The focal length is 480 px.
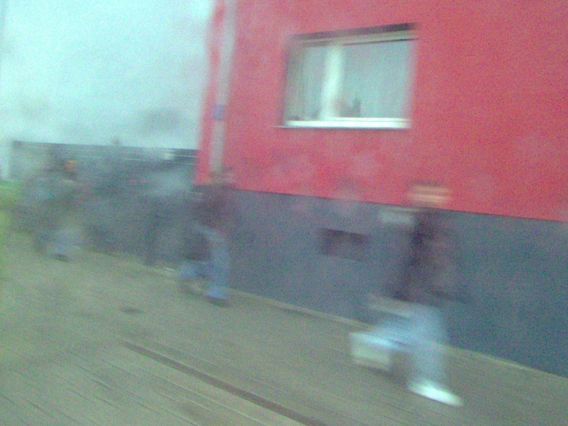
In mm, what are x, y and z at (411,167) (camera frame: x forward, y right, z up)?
(5429, 1455, 500)

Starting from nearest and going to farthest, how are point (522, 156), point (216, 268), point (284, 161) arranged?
point (522, 156) < point (216, 268) < point (284, 161)

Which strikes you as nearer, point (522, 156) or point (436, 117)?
point (522, 156)

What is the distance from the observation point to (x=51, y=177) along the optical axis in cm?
743

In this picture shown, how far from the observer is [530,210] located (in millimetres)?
4756

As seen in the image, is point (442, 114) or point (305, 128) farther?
point (305, 128)

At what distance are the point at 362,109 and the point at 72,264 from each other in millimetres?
4782

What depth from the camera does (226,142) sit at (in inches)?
271

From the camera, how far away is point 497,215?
16.1 feet

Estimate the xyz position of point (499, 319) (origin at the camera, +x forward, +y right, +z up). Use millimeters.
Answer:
(4886, 2212, -1046)

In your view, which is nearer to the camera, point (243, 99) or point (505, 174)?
point (505, 174)

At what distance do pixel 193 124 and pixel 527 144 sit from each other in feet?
34.5

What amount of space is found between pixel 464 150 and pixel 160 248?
4.92 m

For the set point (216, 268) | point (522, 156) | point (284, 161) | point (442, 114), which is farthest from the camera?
point (284, 161)

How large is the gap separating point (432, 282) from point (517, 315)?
1.71 m

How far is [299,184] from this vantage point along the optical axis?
625 cm

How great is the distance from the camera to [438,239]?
383 cm

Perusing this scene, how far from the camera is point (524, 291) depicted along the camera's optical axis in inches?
189

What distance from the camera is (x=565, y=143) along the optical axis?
181 inches

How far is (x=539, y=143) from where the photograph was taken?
4.73 meters

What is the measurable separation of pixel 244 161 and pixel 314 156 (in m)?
1.12

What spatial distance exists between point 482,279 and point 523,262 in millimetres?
435

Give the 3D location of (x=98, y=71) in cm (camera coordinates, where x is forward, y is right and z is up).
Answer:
(1168, -454, 333)
